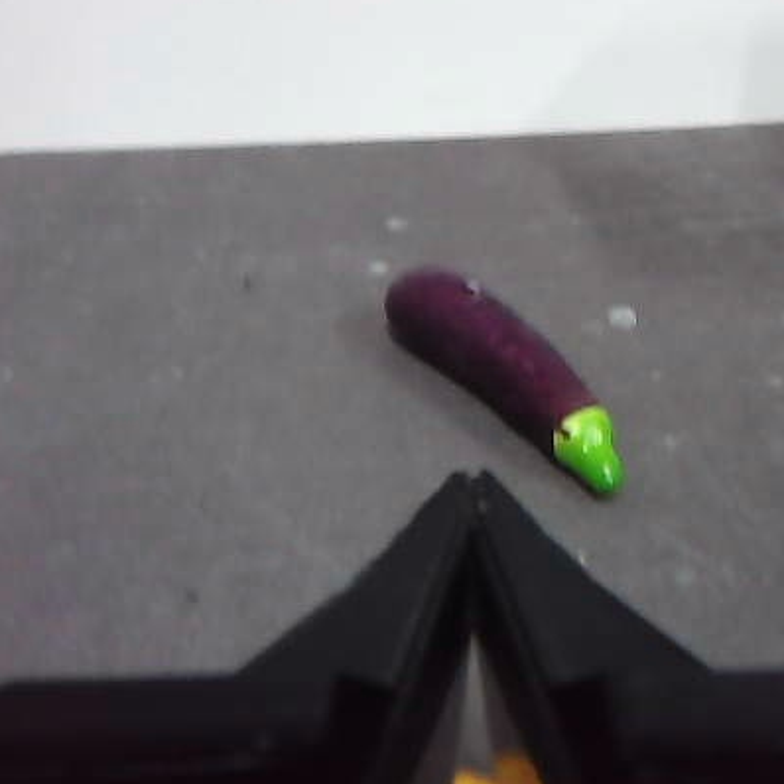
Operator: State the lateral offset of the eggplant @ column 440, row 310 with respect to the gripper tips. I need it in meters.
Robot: Left 0.015 m.
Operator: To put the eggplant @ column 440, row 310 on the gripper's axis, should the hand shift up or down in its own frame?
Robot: Down.
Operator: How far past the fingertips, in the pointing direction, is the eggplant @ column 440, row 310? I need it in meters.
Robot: Approx. 0.283 m.
